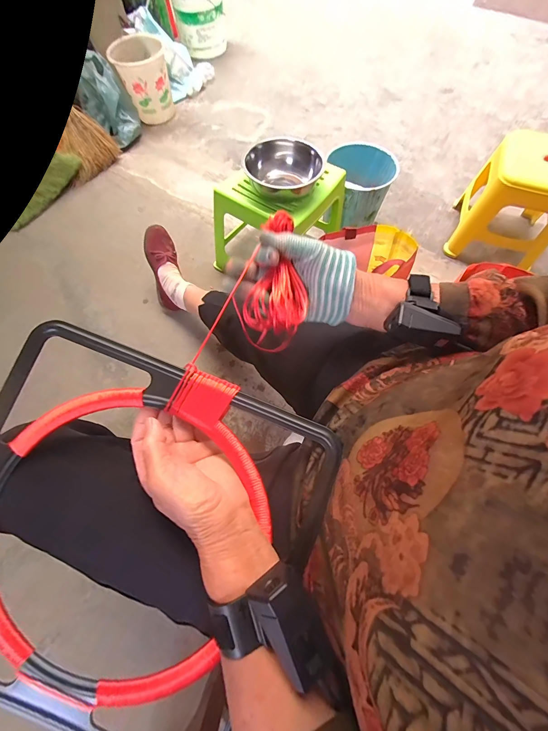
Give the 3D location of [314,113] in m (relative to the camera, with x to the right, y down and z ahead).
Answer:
(0.190, -1.179, 1.433)

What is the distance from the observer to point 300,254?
1.105 feet

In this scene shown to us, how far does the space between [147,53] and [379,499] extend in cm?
188.8

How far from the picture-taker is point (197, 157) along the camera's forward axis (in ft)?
4.30

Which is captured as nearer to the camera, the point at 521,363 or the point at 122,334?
the point at 521,363

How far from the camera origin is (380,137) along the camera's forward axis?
1276 mm

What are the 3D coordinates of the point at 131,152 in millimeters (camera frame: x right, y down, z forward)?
(-615, -917, 1319)

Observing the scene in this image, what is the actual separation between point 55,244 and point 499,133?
1.78 m

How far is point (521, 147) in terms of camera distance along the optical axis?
83.5 cm

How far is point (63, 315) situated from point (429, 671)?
125.0 centimetres

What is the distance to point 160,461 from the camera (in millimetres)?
260

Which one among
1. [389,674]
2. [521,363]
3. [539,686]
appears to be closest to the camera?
[539,686]

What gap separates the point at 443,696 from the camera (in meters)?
0.12

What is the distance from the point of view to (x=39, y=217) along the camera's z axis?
1.12 metres

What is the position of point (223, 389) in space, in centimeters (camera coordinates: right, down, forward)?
(-5.1, 2.4, 30.4)

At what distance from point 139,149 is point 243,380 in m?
1.18

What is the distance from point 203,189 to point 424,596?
1.38 metres

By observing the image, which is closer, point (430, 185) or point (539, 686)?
point (539, 686)

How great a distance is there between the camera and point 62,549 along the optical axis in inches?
11.84

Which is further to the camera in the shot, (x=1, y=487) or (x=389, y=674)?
(x=1, y=487)

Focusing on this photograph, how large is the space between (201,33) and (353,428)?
6.969ft

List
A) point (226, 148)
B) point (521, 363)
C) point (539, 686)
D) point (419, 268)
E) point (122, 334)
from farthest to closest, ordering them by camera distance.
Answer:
1. point (226, 148)
2. point (419, 268)
3. point (122, 334)
4. point (521, 363)
5. point (539, 686)

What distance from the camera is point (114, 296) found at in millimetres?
1027
